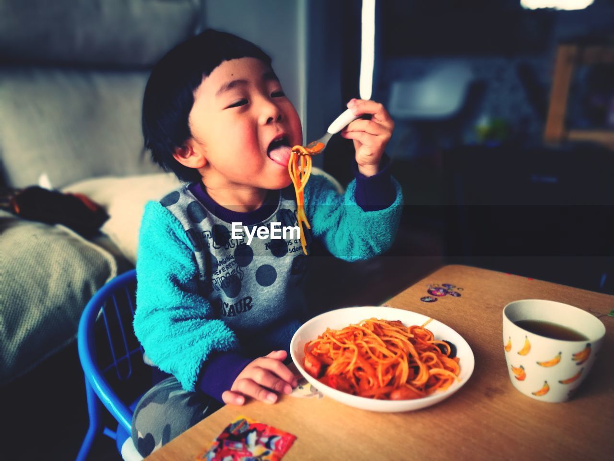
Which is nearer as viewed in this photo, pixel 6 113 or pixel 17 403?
pixel 17 403

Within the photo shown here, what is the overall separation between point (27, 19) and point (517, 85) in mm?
5500

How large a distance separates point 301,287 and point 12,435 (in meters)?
1.09

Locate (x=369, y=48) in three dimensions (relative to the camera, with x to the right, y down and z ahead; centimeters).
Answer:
(42, -123, 300)

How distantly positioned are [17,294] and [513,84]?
603 cm

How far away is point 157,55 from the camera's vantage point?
244 cm

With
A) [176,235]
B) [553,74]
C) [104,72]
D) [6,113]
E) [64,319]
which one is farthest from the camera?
[553,74]

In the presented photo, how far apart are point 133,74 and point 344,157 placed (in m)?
1.64

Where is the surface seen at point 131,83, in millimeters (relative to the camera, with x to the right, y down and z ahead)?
(-937, -783, 2367)

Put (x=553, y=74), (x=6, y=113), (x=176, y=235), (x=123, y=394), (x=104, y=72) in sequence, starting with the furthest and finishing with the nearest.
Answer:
(x=553, y=74), (x=104, y=72), (x=6, y=113), (x=123, y=394), (x=176, y=235)

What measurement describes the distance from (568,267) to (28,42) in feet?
7.70

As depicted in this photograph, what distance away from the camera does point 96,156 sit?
2.11 metres

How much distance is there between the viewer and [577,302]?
77 centimetres

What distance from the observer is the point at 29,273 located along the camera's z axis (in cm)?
122

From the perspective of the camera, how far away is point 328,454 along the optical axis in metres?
0.46

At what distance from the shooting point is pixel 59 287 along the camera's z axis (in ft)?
4.10

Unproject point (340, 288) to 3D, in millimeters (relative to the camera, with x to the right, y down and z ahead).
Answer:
(191, 326, 2508)

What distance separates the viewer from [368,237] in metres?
0.90

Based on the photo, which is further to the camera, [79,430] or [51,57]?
[51,57]

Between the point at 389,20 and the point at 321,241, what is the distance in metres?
5.89

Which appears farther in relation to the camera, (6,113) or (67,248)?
(6,113)

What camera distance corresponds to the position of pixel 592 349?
19.6 inches

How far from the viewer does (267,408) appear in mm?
535
